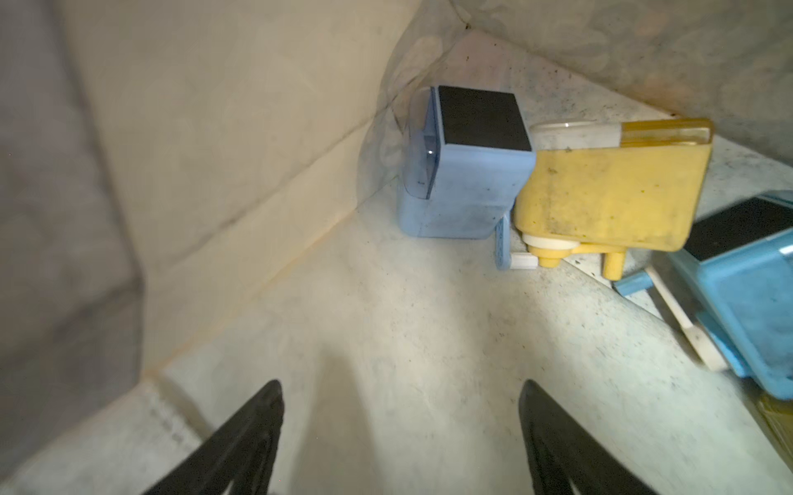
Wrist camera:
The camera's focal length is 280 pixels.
Input: As the wrist camera sees it, which direction, right or left, takes the gripper away from contact with the yellow sharpener seen at (609, 196)?
Output: Left
Input: If the image were rotated 90 degrees counterclockwise, would the pale blue sharpener seen at (464, 171) be below or above the yellow sharpener seen at (609, 196)?
Output: Below
